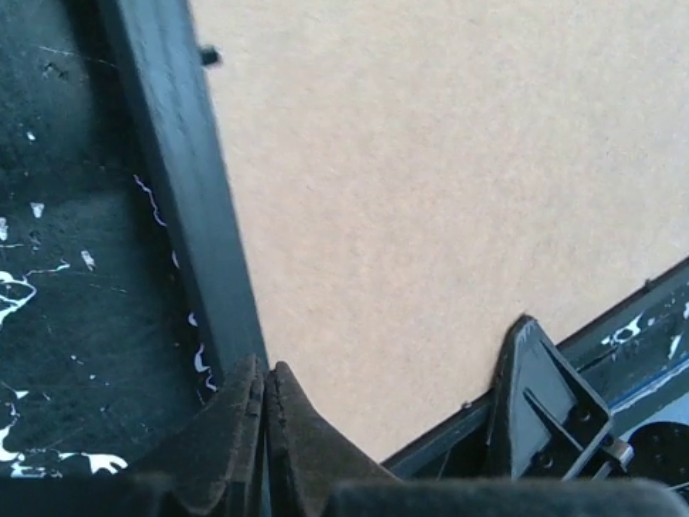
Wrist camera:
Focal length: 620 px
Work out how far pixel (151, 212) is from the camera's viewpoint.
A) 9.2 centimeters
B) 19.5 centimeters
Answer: B)
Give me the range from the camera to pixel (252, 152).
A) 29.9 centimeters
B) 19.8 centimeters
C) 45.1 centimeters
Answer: B)
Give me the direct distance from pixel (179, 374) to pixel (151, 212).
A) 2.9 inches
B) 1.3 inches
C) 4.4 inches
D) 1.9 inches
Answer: A)
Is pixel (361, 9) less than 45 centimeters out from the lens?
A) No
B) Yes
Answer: B)
